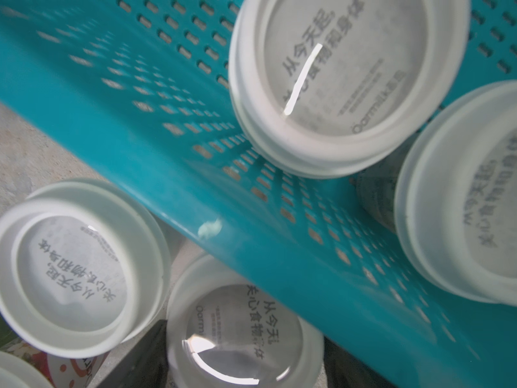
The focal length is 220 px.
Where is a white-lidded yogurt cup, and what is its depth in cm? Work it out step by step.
Location: (79, 260)
Edges: (0, 312), (156, 222)
Span in the image = √((156 - 0)² + (312 - 222)²) = 180 px
Actual span ≈ 7.2 cm
Depth = focal length × actual span / span in the image = 220 × 7.2 / 180 = 8.8 cm
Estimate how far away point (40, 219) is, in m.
0.09
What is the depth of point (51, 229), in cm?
9.1
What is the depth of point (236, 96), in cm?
8.2
